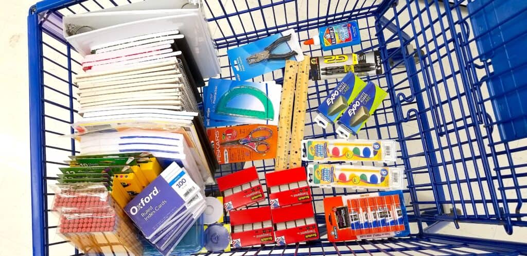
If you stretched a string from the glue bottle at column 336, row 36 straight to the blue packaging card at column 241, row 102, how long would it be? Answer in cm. Roughly 30.9 centimeters in a straight line.
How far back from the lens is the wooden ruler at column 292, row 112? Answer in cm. Estimated at 119.4 centimeters.
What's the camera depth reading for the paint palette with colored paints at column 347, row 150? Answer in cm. Roughly 111.3 centimeters.
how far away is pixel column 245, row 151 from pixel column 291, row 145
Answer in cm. Around 12.0 centimeters.
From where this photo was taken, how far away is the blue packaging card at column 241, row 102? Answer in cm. The depth is 118.9 centimeters.
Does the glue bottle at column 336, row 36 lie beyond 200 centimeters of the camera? No
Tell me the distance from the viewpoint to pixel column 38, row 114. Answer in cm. It's about 97.6 centimeters away.
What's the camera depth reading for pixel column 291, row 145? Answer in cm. Depth: 116.3 centimeters.
